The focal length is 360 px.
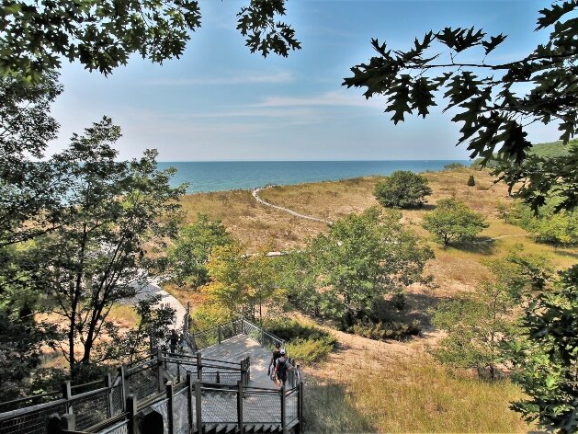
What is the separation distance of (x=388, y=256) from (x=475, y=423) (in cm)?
1231

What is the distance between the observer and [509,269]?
688 inches

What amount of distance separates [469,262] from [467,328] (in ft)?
63.3

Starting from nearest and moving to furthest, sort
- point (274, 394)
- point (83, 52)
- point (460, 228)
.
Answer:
1. point (83, 52)
2. point (274, 394)
3. point (460, 228)

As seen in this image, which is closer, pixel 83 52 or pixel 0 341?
pixel 83 52

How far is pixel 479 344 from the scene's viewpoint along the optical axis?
16.6 m

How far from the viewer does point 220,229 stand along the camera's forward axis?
75.6 ft

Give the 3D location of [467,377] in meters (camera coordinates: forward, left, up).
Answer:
(16.11, -7.95, -7.16)

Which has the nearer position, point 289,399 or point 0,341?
point 0,341

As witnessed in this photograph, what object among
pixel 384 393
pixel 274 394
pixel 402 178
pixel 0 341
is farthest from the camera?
pixel 402 178

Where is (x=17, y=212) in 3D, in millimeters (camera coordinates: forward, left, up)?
(7758, 5998, 90)

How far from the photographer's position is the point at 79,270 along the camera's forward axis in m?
9.63

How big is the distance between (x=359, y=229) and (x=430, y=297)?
34.3 feet

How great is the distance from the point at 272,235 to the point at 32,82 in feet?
115

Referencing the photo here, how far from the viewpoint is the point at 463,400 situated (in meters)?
13.5

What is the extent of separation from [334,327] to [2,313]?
18.1 metres

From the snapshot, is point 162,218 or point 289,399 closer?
point 289,399

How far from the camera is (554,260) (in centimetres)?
3187

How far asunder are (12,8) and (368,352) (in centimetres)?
1966

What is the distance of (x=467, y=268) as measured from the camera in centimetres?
3270

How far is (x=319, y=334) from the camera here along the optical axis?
64.8ft

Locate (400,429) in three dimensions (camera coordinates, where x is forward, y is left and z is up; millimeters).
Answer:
(11218, -3464, -6641)

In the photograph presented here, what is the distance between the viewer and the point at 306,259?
22885 mm
